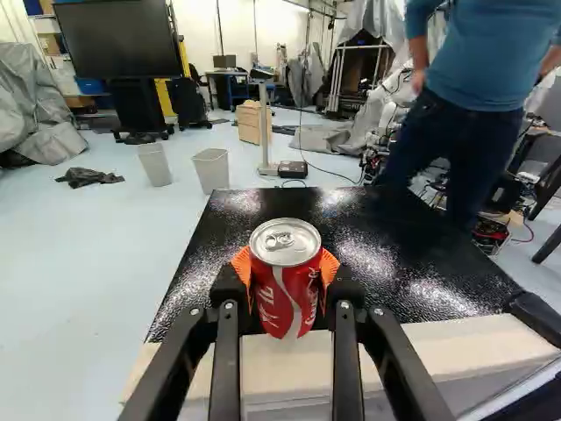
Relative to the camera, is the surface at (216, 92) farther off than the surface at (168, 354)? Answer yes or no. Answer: yes
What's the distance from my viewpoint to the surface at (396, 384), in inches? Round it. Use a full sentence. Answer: In camera coordinates, the surface at (396, 384) has a depth of 4 in.
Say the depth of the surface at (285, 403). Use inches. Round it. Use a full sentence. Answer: From the viewpoint of this photo, the surface at (285, 403) is 7 in away.
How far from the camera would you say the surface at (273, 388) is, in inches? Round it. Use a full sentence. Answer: Measured from the camera, the surface at (273, 388) is 7 in away.
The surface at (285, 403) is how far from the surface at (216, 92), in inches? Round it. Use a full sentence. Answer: The vector from the surface at (216, 92) to the surface at (285, 403) has a length of 300 in.
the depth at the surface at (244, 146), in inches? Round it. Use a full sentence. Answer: From the lens, the surface at (244, 146) is about 137 in away.
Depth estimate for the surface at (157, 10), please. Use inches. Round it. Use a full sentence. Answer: The z-distance from the camera to the surface at (157, 10) is 101 in.
